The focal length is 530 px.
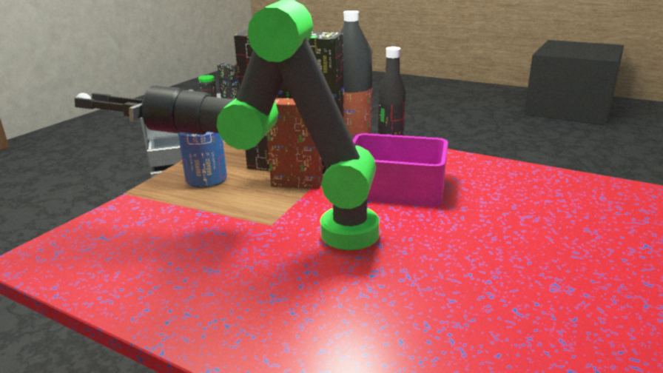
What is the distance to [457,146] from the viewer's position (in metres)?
2.867

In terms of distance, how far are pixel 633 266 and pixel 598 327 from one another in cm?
17.4

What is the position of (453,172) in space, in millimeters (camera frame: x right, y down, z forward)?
(256, -29, 1100)

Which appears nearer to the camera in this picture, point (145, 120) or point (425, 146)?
point (145, 120)

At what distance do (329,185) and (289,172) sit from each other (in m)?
0.250

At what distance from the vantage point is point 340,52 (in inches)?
39.58

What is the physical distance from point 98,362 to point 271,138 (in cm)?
91.0

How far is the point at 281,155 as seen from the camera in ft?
3.357

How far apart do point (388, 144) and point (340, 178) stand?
0.316 m

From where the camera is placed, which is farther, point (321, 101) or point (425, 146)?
point (425, 146)

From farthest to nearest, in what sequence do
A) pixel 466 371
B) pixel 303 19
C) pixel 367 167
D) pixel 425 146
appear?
pixel 425 146 → pixel 367 167 → pixel 303 19 → pixel 466 371

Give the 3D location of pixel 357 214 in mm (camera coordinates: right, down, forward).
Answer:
(40, 44, 832)

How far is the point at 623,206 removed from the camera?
95.3 centimetres

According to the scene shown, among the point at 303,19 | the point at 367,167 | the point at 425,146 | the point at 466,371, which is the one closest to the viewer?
the point at 466,371

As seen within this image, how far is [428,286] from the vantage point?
75.0cm

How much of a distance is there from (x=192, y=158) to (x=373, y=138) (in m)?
0.364

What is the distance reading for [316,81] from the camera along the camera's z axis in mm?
757

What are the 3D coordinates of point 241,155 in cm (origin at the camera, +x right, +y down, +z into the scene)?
(-20.7, -7.1, 121.0)

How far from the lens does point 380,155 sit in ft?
3.594

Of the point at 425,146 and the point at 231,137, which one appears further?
the point at 425,146

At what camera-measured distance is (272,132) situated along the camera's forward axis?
39.55 inches

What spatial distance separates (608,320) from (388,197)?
0.423 meters

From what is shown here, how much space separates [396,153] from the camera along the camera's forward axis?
108.6cm
